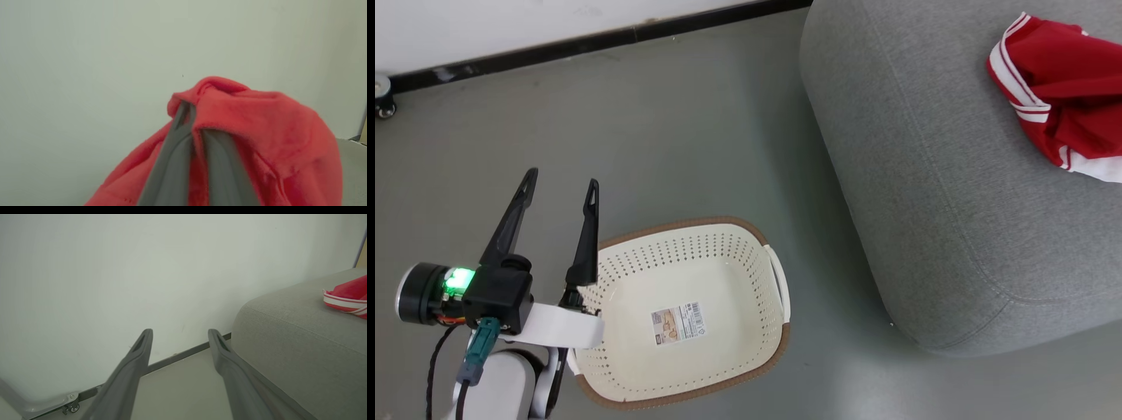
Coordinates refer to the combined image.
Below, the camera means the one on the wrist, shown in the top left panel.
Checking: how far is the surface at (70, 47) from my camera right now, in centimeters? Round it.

Approximately 55 centimeters.

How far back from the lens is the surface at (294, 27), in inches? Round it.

Approximately 34 inches.

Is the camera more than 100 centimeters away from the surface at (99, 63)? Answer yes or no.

No.

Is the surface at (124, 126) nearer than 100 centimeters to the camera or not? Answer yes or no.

Yes.

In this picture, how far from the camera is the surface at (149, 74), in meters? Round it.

Approximately 0.67 meters.

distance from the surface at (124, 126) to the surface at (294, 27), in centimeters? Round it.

Approximately 77 centimeters.

